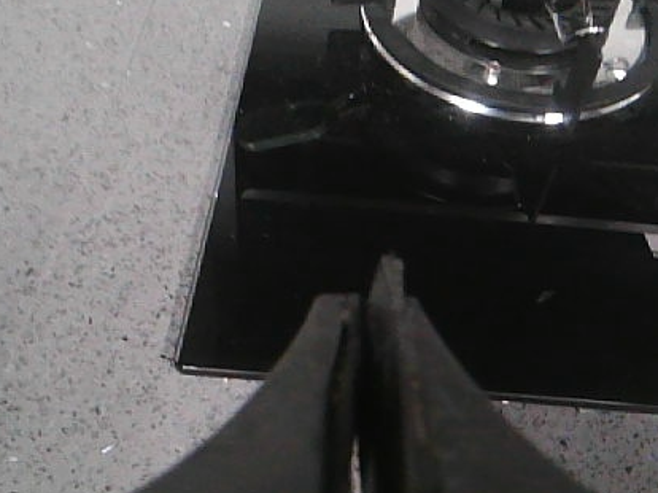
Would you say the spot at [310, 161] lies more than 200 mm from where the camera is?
Yes.
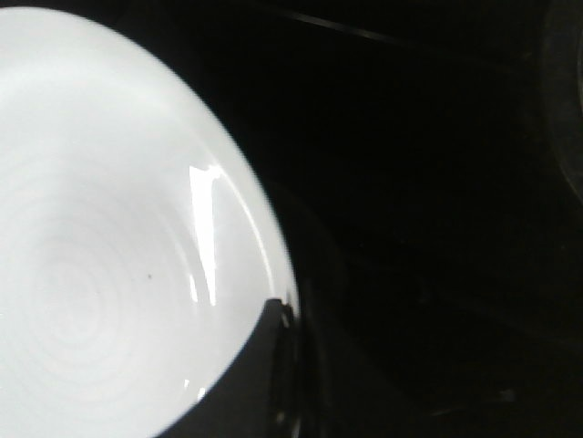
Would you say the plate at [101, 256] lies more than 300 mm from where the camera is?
No.
